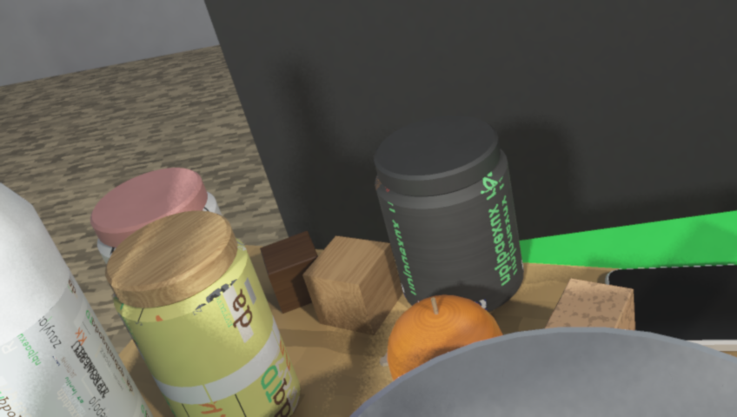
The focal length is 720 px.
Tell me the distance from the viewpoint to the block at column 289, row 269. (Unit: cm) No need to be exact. 51 centimetres
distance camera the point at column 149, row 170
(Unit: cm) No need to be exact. 262 centimetres
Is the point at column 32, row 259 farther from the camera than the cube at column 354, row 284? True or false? false
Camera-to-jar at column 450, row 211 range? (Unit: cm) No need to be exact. 43 centimetres
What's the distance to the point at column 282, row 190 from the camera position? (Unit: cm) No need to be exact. 95 centimetres
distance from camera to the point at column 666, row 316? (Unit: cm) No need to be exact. 43 centimetres
